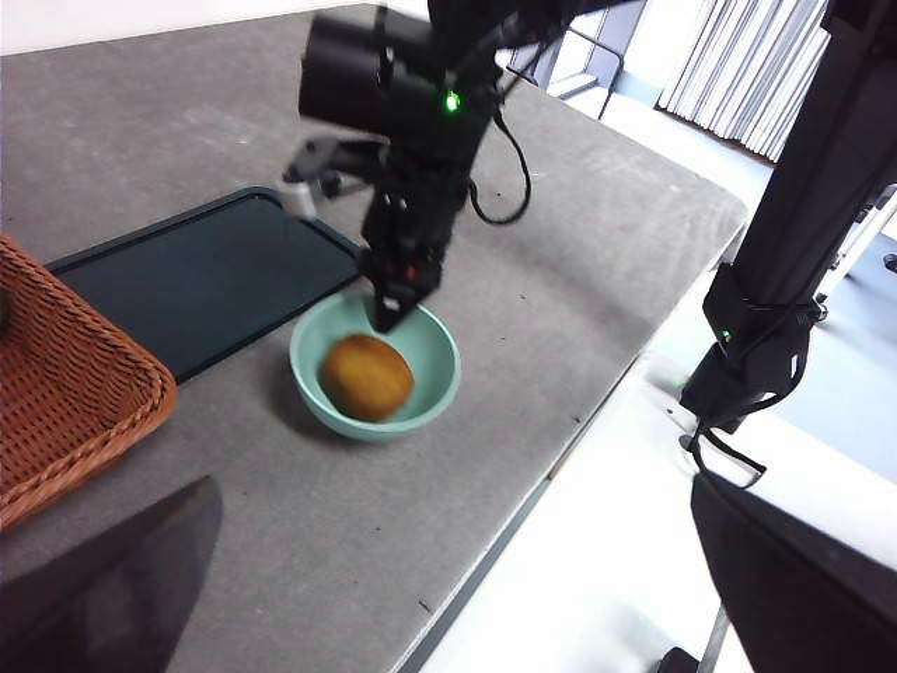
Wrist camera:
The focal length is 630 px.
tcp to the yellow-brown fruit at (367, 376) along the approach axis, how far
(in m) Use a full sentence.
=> The fingertips would draw level with the yellow-brown fruit at (367, 376) after a forward move of 0.324 meters.
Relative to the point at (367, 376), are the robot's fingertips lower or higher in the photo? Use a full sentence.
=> In the photo, the robot's fingertips appear lower than the point at (367, 376).
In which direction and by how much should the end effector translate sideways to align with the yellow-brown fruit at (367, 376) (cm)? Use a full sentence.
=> Lining my fingers up with the yellow-brown fruit at (367, 376) takes a sideways move of 6.8 centimeters to the left.
